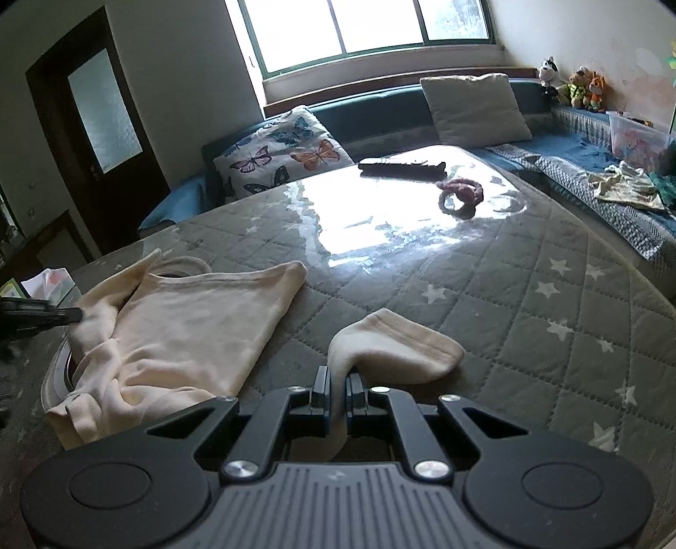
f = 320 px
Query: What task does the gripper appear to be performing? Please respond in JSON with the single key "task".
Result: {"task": "handling a piece of fabric on a table"}
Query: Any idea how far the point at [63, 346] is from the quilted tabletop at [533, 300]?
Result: 63.9cm
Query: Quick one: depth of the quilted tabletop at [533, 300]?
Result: 23.5cm
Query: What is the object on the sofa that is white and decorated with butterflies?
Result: A cushion
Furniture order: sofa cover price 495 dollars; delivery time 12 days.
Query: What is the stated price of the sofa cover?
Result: The stated price of the sofa cover is 495 dollars.
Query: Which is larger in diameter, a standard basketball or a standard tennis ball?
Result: A standard basketball
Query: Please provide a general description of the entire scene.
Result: The photo shows a living area in which a black gripper is positioned over a table with a grey, star-patterned quilted covering and cream fabric lying on it. Behind the table is a blue sofa with cushions beneath a bright window. A dark door stands to the left, and several soft toys sit near the corner at the right.
